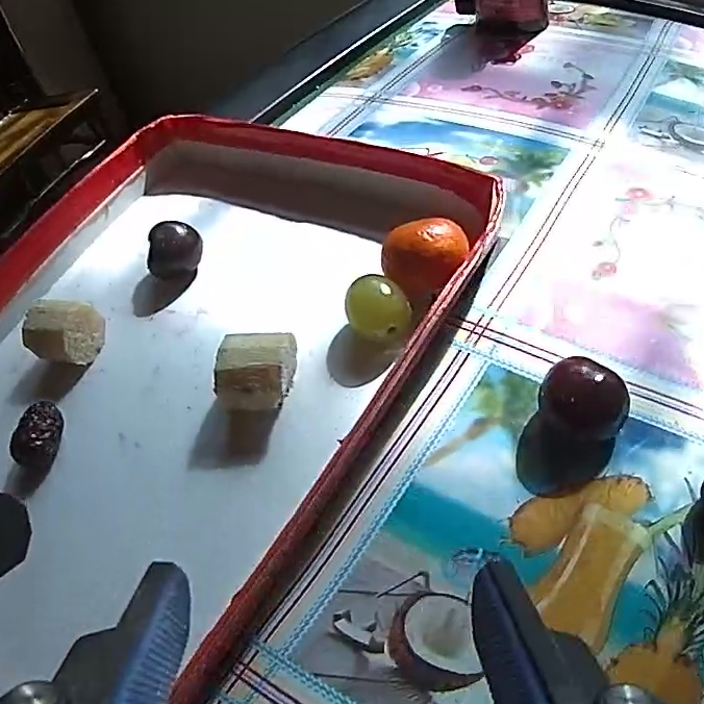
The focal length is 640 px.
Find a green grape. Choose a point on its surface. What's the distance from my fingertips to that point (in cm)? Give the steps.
Where the fingertips would meet: at (332, 593), depth ≈ 12.9 cm
Green grape: at (377, 311), depth ≈ 23.0 cm
Forward = object depth - fingertip depth = 23.0 - 12.9 = 10.1 cm
Right of the fingertips ≈ 1.7 cm
Down from the fingertips ≈ -7.5 cm
Distance = sqrt(forward^2 + right^2 + down^2) = sqrt(10.1^2 + 1.7^2 + (-7.5)^2) = 12.7 cm
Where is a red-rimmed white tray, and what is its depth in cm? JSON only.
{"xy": [157, 471], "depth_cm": 22.8}
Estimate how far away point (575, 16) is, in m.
0.40
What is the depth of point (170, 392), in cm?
24.8
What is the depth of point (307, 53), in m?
0.42
